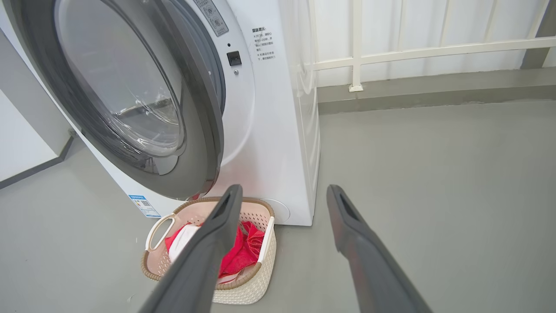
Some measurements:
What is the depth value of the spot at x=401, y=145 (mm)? 804 mm
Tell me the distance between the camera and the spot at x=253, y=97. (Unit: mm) 402 mm
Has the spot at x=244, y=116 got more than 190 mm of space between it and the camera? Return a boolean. true
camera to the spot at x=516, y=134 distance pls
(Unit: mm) 717 mm
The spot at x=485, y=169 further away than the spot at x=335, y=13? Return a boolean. false
